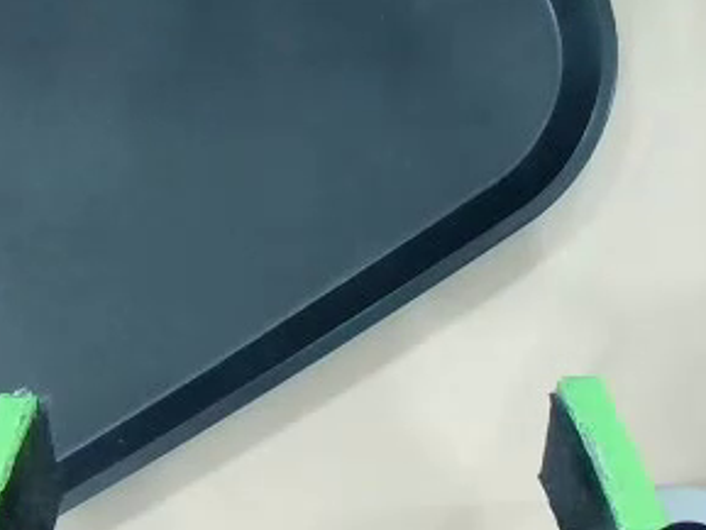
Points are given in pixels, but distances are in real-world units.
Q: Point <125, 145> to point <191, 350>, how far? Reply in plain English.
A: Around 6.3 cm.
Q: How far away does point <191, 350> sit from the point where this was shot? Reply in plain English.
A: Maybe 25.2 cm.
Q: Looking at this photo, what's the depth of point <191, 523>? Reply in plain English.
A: 25.6 cm, roughly.
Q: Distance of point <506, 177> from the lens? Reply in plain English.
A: It's about 24.8 cm away.
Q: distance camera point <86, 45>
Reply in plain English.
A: Depth: 25.4 cm.
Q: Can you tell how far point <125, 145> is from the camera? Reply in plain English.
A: Its depth is about 25.3 cm.
